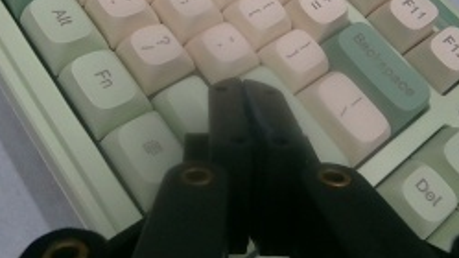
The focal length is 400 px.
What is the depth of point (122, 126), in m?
0.103
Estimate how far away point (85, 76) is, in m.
0.107
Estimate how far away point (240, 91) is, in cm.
9.4
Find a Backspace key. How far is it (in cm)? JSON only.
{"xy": [376, 70], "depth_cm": 12.5}
